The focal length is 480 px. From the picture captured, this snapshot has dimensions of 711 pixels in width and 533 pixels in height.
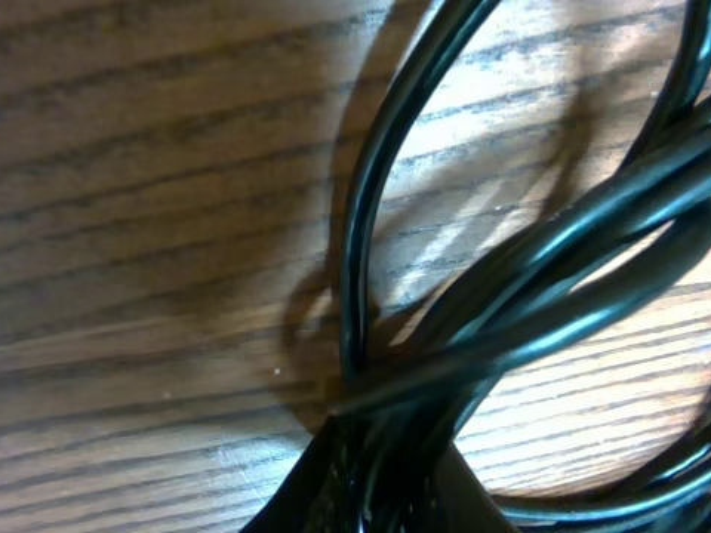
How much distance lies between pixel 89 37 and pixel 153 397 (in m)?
0.057

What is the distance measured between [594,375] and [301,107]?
8.5 centimetres

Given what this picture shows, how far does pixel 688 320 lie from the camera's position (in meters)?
0.103

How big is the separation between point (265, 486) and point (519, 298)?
0.218ft

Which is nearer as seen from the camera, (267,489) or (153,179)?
(153,179)

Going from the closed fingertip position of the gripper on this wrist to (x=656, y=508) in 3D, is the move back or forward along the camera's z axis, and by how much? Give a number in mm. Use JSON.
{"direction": "forward", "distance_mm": 26}

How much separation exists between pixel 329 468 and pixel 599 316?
43mm

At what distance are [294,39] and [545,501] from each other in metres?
0.120

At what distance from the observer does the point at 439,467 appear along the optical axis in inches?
2.73

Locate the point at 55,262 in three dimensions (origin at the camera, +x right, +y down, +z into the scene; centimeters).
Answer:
(-4.4, -0.1, 7.4)

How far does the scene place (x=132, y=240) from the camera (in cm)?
7.4

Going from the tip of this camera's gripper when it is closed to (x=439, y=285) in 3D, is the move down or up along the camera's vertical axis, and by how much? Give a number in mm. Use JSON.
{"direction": "up", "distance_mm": 31}

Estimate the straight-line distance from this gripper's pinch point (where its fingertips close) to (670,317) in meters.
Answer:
0.068

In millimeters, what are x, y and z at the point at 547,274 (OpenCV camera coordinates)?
(28, 1, 67)

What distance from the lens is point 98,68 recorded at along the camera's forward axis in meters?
0.064

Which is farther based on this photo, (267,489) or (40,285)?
(267,489)

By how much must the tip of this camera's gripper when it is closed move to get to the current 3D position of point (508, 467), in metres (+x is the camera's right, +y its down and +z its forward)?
(0.031, 0.014, 0.017)

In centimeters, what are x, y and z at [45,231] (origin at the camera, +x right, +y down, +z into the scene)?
(-4.4, -0.5, 7.1)

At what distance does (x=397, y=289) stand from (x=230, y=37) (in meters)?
0.047

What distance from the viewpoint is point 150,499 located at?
9.6 centimetres

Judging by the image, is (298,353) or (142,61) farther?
(298,353)

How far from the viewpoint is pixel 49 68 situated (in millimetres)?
63

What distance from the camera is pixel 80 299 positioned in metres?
0.076

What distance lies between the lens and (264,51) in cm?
6.6

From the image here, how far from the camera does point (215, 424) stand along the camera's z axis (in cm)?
9.1
